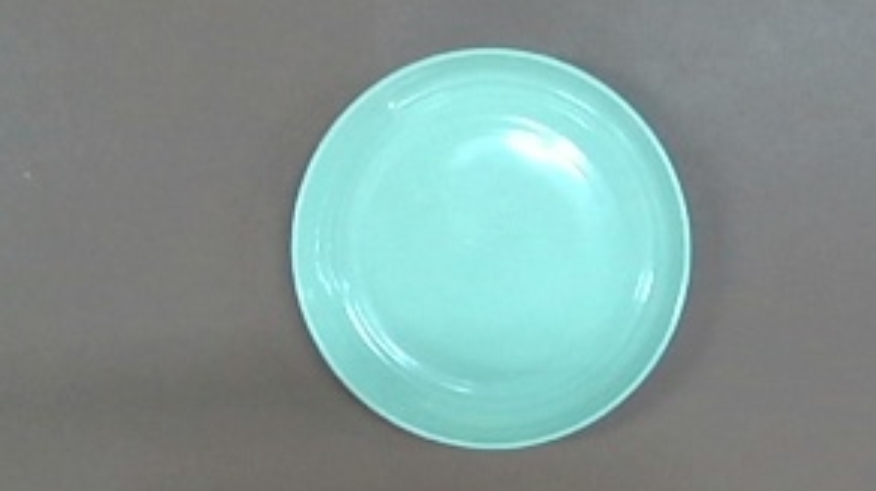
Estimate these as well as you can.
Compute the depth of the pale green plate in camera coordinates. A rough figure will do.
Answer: 60cm
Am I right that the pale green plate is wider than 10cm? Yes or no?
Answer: yes
